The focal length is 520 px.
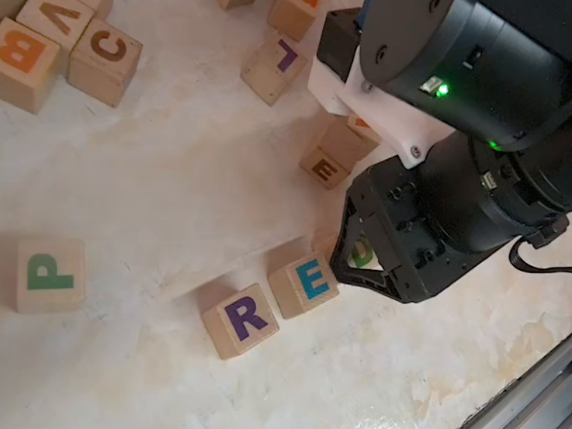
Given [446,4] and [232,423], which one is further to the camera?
[232,423]

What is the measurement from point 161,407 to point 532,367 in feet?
0.994

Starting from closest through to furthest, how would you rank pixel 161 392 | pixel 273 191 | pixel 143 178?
1. pixel 161 392
2. pixel 143 178
3. pixel 273 191

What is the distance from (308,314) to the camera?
0.343 m

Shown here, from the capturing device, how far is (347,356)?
0.344 metres

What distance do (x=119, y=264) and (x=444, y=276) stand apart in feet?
0.591

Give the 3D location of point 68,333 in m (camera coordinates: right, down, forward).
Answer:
(-0.113, 0.059, 0.284)

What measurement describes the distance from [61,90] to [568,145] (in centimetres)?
27.6

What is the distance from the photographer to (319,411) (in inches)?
12.82

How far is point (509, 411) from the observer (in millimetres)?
390

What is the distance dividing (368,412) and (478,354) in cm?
11.0

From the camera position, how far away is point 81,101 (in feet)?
1.068

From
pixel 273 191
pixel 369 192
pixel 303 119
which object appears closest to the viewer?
pixel 369 192

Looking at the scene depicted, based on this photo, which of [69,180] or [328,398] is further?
[328,398]

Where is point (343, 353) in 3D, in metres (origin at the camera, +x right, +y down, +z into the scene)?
(0.040, 0.088, 0.345)

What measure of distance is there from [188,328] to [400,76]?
0.661 feet

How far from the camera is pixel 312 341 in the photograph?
33.8 cm

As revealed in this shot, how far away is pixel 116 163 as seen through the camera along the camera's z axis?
1.057 ft

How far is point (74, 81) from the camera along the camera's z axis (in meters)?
0.319

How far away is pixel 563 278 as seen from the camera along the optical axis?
1.492ft

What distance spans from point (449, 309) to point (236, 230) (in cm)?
17.7

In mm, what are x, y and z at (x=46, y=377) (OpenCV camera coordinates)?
(-120, 78, 275)
